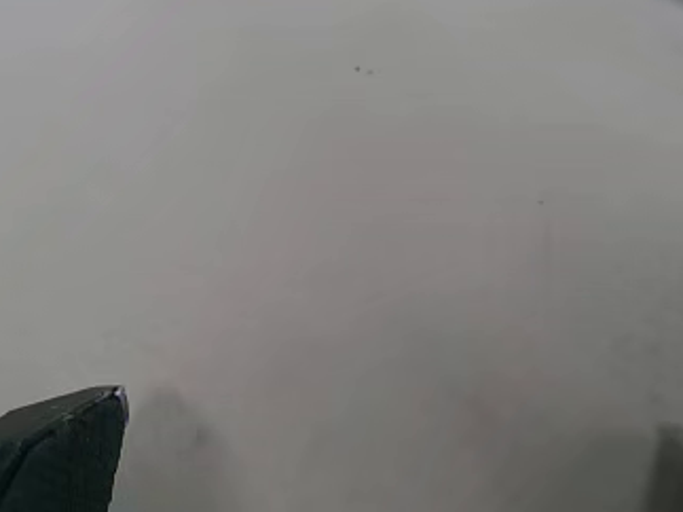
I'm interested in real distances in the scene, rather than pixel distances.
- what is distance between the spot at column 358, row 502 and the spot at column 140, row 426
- ~1.2 inches
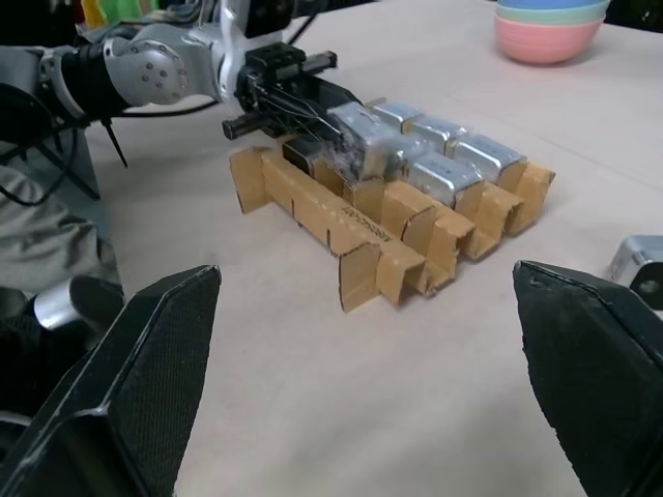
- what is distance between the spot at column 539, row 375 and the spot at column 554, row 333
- ~0.5 inches
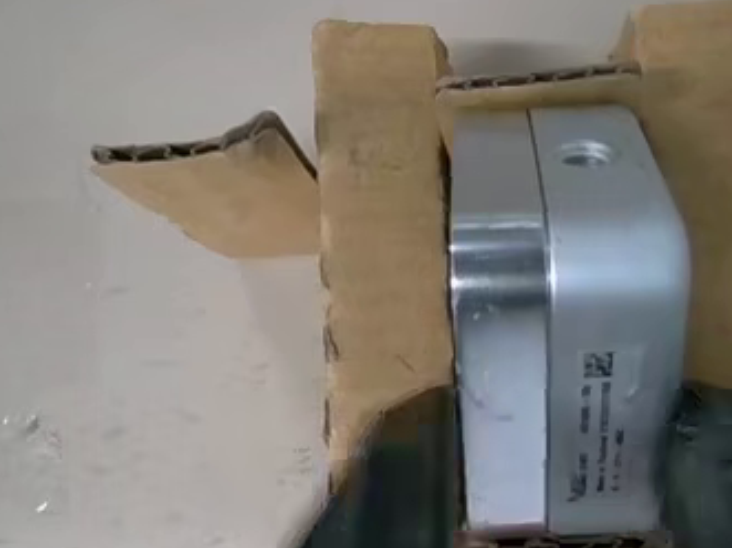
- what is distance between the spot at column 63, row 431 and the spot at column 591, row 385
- ~4.2 inches
